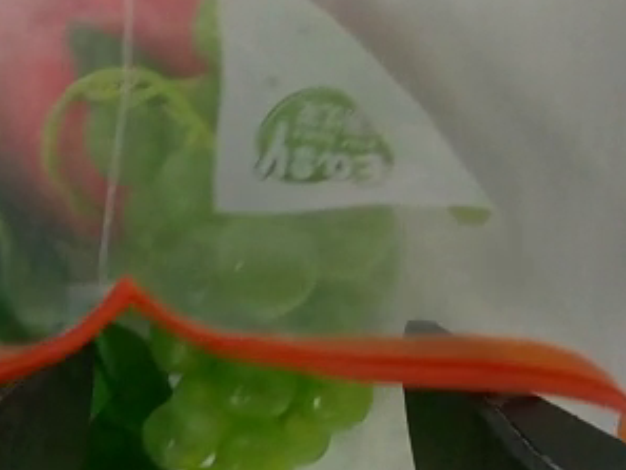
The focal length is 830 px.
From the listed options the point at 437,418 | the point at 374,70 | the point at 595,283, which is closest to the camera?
the point at 437,418

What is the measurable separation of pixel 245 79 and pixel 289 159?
23 mm

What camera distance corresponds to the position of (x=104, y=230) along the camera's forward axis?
18.2 cm

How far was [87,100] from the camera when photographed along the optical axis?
0.20 metres

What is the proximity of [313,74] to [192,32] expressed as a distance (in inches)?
1.31

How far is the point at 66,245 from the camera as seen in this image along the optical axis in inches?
7.19

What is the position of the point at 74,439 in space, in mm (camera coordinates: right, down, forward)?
(-39, 33, 132)

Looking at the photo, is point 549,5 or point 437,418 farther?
point 549,5

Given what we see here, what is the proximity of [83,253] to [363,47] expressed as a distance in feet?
0.27

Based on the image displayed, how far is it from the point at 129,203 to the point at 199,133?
2.2 cm

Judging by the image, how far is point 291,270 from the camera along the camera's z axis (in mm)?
174

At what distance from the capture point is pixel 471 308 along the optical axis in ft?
0.59

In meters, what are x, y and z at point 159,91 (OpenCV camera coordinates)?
(-0.036, -0.034, 0.193)

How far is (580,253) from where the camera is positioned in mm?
173

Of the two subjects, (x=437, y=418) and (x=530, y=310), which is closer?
(x=437, y=418)

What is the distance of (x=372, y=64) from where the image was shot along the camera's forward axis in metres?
0.19

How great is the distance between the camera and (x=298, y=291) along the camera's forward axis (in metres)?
0.17
